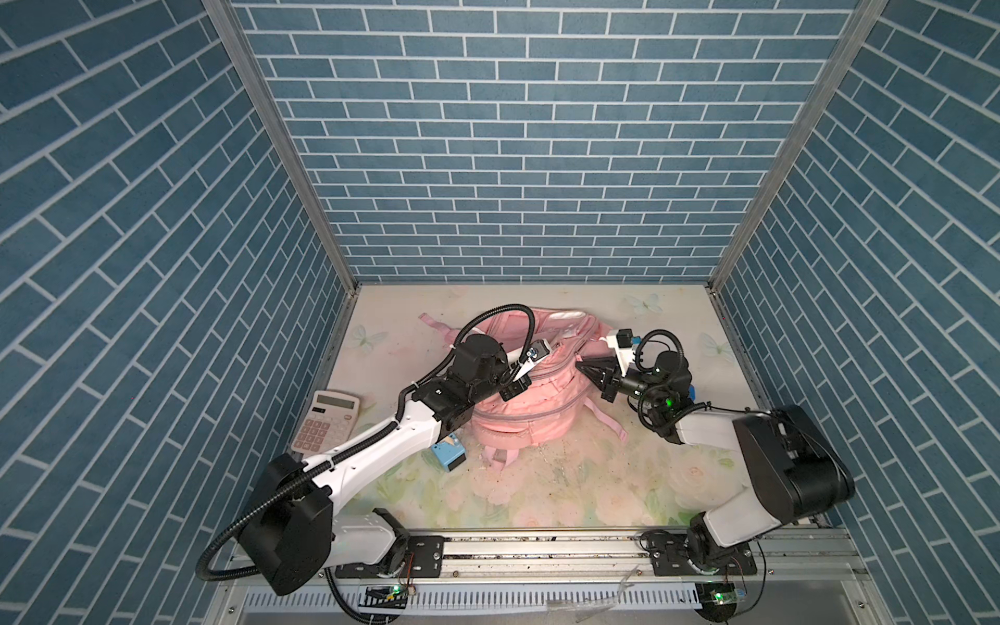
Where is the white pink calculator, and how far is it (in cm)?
(329, 419), 91.8 cm
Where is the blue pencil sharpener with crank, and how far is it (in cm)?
(450, 452), 82.6 cm
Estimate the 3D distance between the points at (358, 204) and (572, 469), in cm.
87.9
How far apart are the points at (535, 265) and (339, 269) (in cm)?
61.3
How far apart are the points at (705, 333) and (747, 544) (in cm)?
54.7
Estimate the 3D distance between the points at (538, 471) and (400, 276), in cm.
75.9
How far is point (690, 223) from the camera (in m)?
1.098
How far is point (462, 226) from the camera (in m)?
1.102
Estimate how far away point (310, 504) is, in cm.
40.6
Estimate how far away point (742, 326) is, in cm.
115.0
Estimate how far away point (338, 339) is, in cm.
114.0
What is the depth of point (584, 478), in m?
0.855
